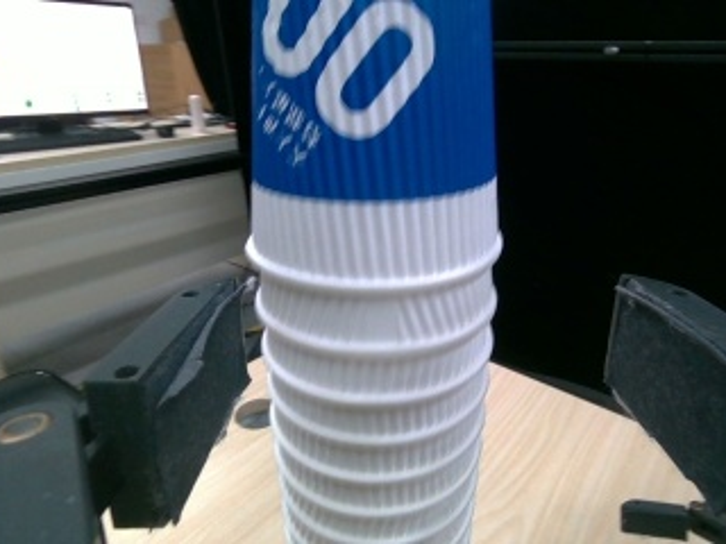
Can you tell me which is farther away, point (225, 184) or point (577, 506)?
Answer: Farther: point (225, 184)
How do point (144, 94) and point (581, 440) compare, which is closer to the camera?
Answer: point (581, 440)
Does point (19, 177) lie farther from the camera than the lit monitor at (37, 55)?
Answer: no
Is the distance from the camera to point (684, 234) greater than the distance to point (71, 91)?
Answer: no
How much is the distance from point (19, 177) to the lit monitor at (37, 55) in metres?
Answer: About 0.60m, straight-line.
